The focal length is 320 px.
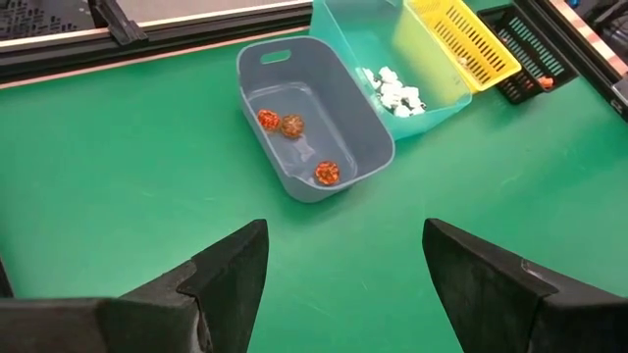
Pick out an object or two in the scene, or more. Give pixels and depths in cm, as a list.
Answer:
- blue-grey bin (314, 118): 34.8 cm

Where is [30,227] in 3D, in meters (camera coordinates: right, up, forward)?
(-0.209, -0.035, 0.229)

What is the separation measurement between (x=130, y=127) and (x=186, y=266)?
0.865ft

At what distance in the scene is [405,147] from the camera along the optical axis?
1.265ft

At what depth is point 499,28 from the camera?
1.775ft

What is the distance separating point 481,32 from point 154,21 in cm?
42.6

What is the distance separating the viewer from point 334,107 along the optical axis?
1.119 ft

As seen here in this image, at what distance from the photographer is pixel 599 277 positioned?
398 millimetres

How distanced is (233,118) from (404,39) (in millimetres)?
256

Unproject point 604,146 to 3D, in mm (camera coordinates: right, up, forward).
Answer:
(487, 56, 531)

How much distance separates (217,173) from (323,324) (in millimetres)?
164

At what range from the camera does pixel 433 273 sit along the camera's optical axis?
0.099 meters

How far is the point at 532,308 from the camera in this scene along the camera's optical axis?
0.059m

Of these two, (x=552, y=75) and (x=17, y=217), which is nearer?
(x=17, y=217)

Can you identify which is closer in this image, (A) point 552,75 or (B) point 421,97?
(B) point 421,97

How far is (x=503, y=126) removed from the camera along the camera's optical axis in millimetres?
465

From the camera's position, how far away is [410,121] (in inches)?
12.89

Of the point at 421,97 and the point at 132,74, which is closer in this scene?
the point at 132,74
